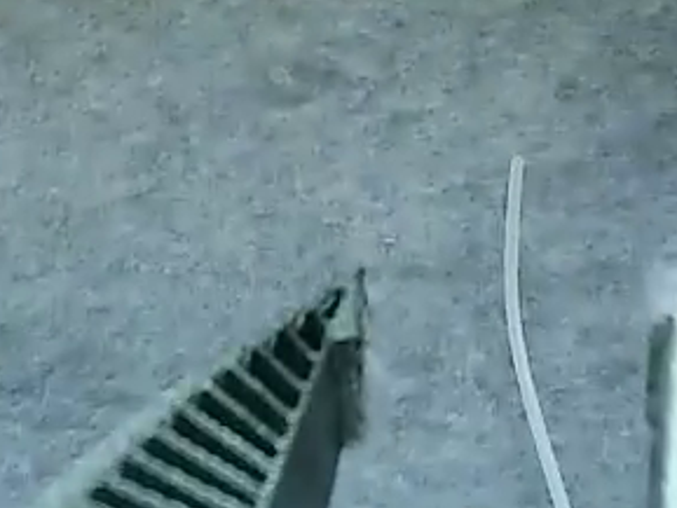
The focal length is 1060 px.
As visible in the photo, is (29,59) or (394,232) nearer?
(394,232)

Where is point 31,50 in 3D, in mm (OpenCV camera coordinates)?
(-91, -61, 316)

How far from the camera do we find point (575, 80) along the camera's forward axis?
0.27 m

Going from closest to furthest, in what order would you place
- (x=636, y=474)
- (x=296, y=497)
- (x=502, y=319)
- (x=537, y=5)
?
1. (x=296, y=497)
2. (x=636, y=474)
3. (x=502, y=319)
4. (x=537, y=5)

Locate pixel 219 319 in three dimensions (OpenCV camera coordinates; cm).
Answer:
(-2.9, 1.6, 25.9)

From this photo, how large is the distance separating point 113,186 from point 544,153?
11.4 centimetres

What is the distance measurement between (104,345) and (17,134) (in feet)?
0.25

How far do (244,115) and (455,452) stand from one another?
111mm

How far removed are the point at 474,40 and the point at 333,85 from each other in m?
0.04

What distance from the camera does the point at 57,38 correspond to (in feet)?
1.04

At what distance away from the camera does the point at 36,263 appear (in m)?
0.28

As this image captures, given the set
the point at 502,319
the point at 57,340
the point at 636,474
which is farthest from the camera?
the point at 57,340

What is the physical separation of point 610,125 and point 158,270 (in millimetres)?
120

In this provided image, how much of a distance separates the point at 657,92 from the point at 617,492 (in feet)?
0.34

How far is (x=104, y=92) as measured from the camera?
303 millimetres

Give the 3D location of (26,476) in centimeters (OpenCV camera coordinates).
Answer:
(-7.0, 5.0, 25.0)

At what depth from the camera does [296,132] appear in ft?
0.93

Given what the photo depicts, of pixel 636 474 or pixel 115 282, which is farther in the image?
pixel 115 282

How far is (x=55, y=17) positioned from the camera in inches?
12.65

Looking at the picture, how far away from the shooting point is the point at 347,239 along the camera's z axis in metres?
0.26

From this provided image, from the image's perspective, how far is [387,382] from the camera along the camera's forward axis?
0.797 feet

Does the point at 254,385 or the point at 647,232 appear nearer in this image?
the point at 254,385

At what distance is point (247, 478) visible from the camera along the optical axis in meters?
0.10
